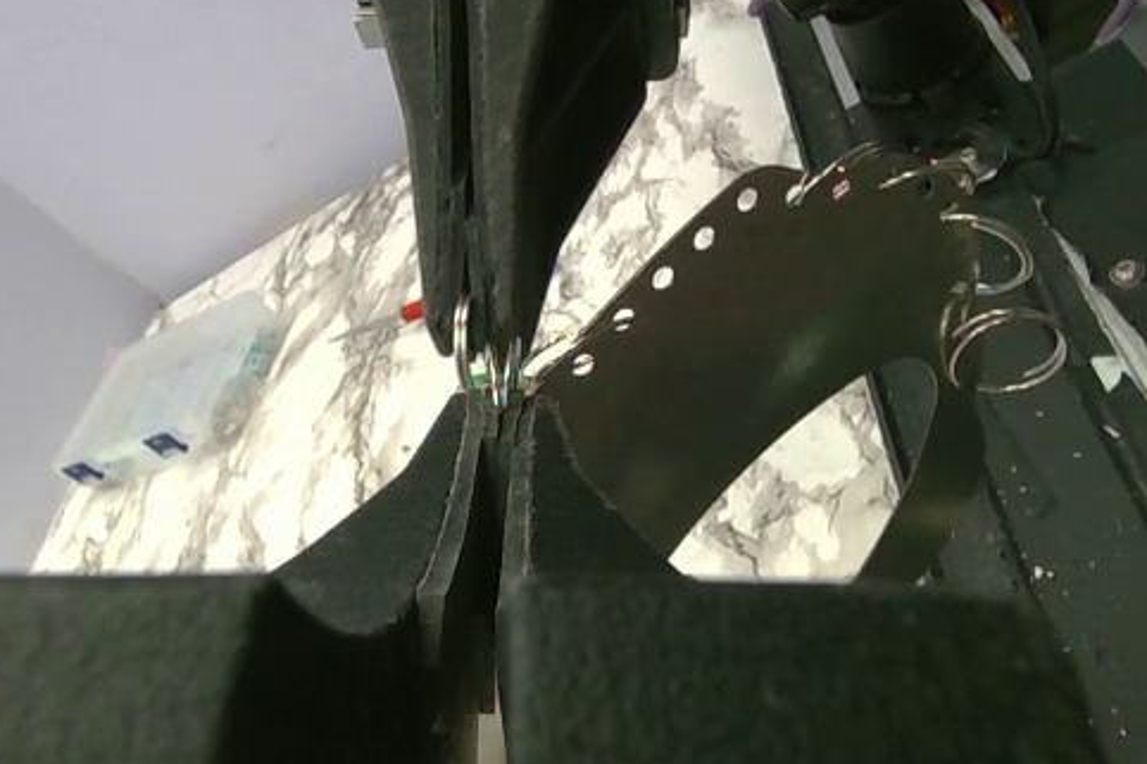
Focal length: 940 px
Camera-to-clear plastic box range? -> about 73.4 cm
